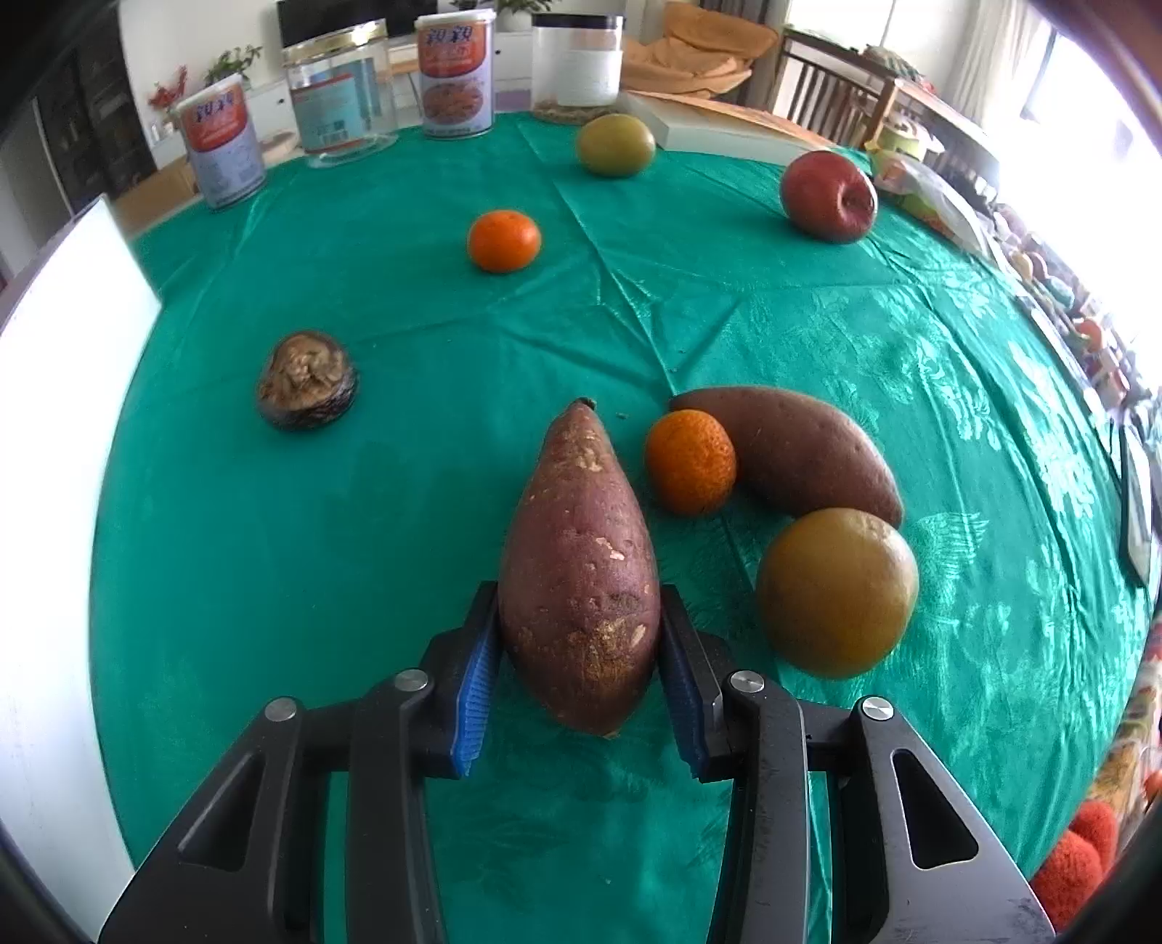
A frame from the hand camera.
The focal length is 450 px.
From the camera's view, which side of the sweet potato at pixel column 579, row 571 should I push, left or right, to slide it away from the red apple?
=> right
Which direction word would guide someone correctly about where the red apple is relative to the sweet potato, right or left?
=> right
